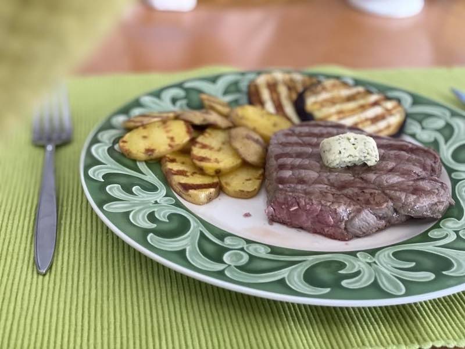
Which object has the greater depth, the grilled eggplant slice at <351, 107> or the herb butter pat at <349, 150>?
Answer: the grilled eggplant slice
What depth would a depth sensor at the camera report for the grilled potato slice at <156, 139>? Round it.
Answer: 56 centimetres
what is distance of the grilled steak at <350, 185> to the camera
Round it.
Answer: 51 centimetres
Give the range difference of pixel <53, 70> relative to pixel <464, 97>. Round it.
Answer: -40 centimetres
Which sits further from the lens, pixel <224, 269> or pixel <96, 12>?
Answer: pixel <224, 269>
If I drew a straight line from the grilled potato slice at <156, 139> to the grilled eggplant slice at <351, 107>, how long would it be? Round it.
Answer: 17 centimetres
